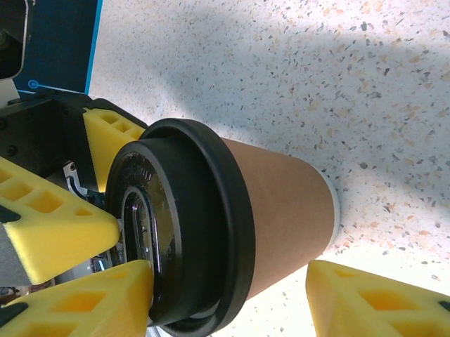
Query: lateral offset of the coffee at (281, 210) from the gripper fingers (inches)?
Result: 0.7 in right.
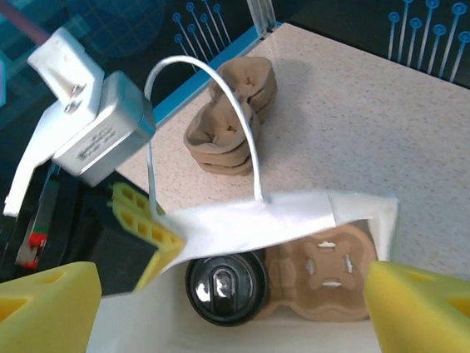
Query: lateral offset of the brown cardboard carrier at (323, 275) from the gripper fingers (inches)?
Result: 4.5 in right.
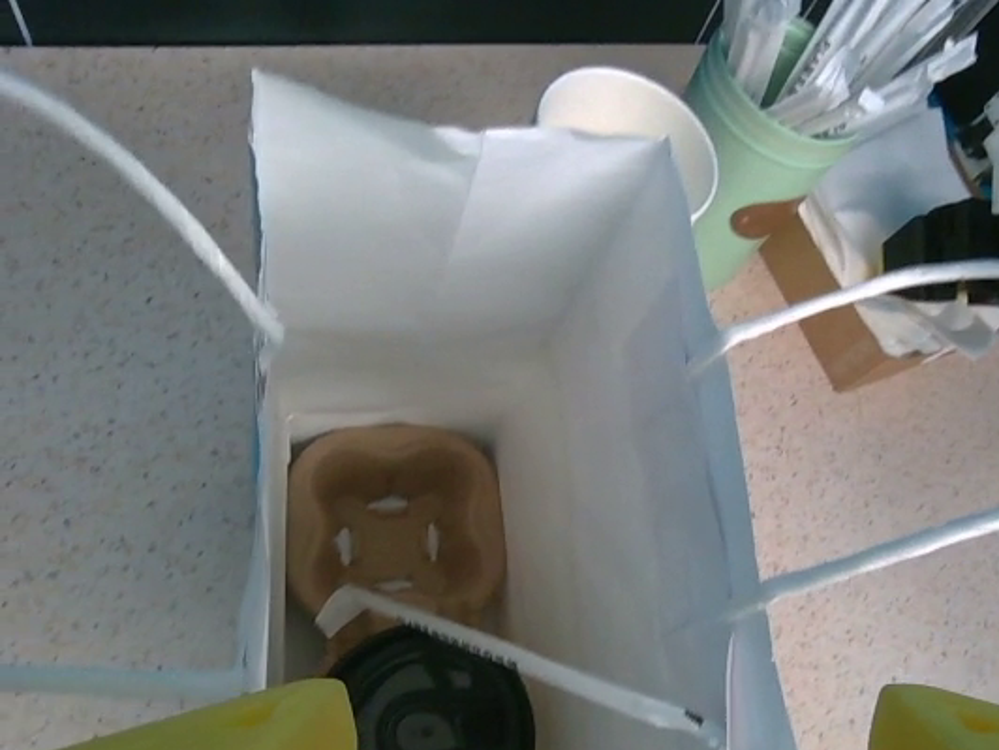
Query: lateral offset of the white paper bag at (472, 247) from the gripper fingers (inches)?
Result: 1.8 in left.
